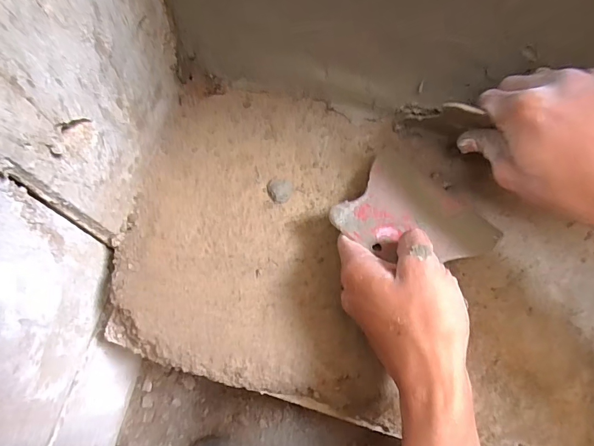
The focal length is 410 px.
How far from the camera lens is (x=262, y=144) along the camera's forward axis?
39.8 centimetres

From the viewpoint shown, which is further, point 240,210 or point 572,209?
point 240,210

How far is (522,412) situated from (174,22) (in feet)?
1.437

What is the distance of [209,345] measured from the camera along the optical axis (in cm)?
34.0

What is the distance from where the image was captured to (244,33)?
1.179ft

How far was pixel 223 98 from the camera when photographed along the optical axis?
408mm

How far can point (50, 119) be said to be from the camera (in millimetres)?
247

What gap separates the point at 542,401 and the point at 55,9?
0.441 m

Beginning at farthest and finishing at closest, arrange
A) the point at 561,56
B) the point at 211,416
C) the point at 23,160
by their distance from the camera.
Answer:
the point at 211,416 > the point at 561,56 > the point at 23,160

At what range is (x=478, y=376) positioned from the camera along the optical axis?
1.124 ft

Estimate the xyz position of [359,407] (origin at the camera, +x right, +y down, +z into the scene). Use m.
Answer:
(0.052, 0.154, 0.341)

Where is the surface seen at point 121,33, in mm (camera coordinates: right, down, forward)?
(-125, -135, 291)

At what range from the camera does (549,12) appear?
0.273m

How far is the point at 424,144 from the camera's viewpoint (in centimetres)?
40.0

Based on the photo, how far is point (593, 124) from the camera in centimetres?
24.7

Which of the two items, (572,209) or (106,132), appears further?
(106,132)

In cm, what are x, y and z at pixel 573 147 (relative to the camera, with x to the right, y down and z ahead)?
(16.8, -4.6, 24.8)

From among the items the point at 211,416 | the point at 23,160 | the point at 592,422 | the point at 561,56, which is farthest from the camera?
the point at 211,416

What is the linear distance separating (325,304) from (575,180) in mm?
203

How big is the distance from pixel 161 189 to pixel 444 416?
0.963 ft

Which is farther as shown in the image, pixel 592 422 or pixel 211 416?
pixel 211 416

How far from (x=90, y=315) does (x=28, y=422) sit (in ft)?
0.310

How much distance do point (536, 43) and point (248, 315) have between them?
0.305 metres
